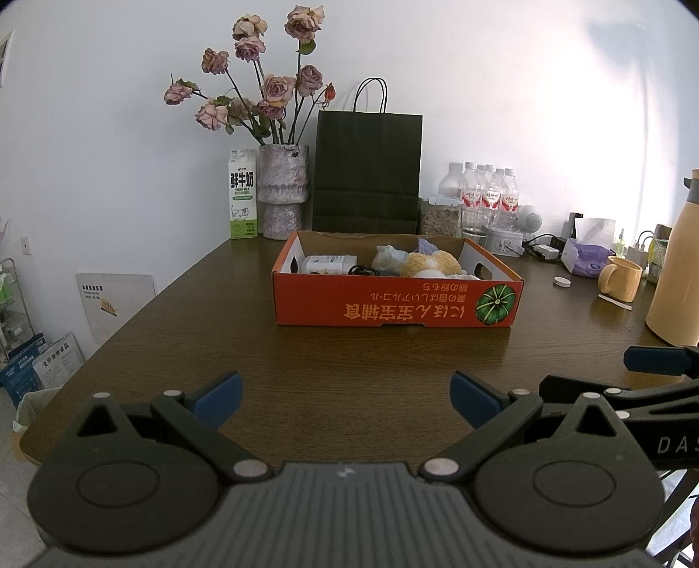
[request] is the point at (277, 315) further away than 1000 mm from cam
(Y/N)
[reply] N
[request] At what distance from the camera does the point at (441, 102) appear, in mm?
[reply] The depth is 756 mm.
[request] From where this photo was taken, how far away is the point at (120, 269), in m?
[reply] About 0.975 m from the camera.
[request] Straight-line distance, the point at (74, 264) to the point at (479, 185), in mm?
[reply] Looks like 1475 mm.
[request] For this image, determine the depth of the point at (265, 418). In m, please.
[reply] About 0.262 m from the camera.
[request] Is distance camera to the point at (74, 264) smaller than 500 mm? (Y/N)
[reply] N
